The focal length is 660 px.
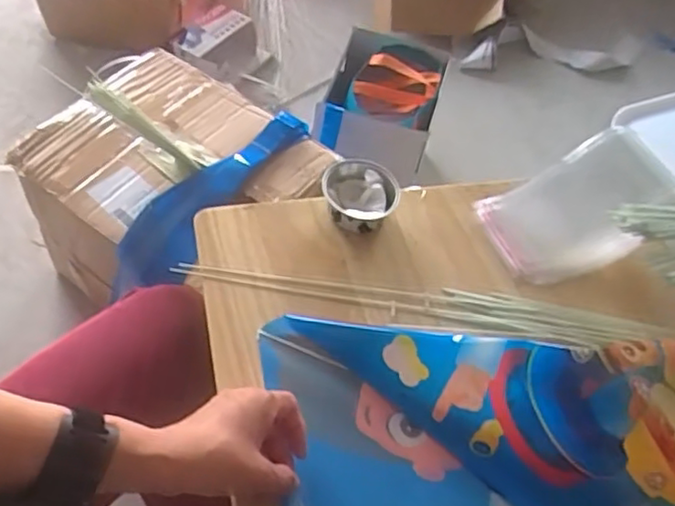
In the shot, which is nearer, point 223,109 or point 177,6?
point 223,109

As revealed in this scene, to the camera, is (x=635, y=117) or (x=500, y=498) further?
(x=635, y=117)

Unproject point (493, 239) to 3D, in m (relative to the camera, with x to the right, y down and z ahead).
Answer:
(0.170, -0.014, 0.723)

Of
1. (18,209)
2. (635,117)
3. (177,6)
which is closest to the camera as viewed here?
(635,117)

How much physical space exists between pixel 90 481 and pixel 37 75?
4.671ft

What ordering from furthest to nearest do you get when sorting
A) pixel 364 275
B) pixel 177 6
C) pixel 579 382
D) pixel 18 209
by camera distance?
1. pixel 177 6
2. pixel 18 209
3. pixel 364 275
4. pixel 579 382

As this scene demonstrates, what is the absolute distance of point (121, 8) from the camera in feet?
5.165

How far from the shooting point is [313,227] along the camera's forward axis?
71.1cm

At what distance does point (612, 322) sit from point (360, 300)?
25.4cm

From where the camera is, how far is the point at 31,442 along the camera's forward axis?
40.1 cm

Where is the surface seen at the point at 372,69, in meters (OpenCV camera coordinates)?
(0.067, -0.359, 1.292)

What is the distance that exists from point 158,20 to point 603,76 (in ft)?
3.928

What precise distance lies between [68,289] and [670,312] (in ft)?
3.406

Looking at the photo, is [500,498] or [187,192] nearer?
[500,498]

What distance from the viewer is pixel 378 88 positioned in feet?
4.151

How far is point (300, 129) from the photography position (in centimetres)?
107.2

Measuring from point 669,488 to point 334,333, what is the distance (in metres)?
0.302

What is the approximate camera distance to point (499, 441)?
576mm

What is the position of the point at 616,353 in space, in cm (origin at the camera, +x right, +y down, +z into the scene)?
(23.9, 8.6, 57.3)

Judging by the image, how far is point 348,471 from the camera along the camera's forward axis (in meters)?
0.551

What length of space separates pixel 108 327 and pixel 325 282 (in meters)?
0.222

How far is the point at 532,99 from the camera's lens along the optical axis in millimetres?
1807

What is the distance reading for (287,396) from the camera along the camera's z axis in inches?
20.81
